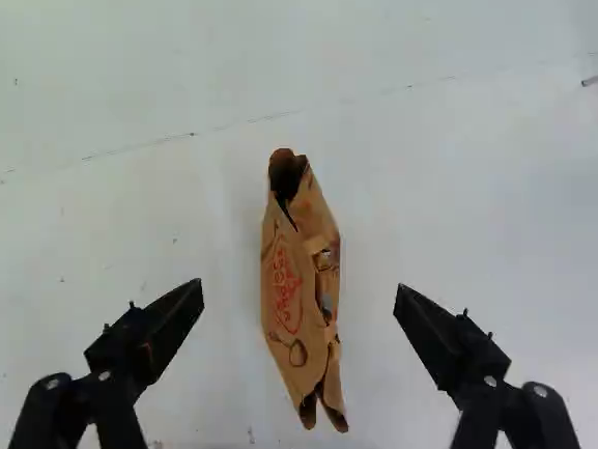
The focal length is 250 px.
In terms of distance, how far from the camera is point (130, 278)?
0.645 m

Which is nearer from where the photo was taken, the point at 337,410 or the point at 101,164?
the point at 337,410

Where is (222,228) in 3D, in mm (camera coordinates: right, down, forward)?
(-204, 12, 657)

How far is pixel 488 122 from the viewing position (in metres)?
0.695

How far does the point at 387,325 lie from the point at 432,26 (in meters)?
0.850

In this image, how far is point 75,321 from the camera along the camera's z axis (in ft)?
2.078

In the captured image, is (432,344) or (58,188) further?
(58,188)

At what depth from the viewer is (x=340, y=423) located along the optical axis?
0.307m

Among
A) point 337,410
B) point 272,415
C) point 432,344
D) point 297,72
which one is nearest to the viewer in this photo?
point 432,344

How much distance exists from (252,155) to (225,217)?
18.3 centimetres

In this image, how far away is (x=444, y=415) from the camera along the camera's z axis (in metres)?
0.623

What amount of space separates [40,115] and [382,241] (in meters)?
1.018

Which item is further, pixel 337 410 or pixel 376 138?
pixel 376 138

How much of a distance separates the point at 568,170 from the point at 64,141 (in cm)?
141.6

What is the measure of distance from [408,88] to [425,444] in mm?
960

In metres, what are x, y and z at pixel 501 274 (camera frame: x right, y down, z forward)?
(0.547, 0.135, 0.658)

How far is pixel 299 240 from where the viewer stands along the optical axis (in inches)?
13.35

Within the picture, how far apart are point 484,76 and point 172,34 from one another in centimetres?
89.3

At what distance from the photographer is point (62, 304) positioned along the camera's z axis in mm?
637

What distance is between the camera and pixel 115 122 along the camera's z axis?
68.6 centimetres

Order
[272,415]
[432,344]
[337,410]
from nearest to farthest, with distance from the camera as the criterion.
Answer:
[432,344] < [337,410] < [272,415]

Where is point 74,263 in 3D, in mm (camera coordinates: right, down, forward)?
(-601, 105, 648)

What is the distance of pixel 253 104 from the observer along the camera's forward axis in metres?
0.691
